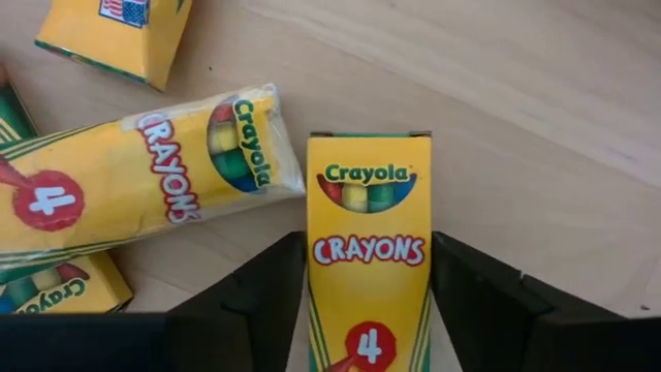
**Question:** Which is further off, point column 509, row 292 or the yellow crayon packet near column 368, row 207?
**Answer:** The yellow crayon packet near column 368, row 207

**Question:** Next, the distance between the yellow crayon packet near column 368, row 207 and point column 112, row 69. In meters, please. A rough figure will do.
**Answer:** Around 0.08 meters

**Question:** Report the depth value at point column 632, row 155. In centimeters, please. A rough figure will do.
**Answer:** Around 10 centimeters

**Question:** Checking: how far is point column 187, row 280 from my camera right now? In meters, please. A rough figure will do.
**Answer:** Around 0.10 meters

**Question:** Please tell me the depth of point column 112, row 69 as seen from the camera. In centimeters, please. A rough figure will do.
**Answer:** Around 9 centimeters

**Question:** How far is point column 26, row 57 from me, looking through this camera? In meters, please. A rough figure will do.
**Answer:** Around 0.09 meters

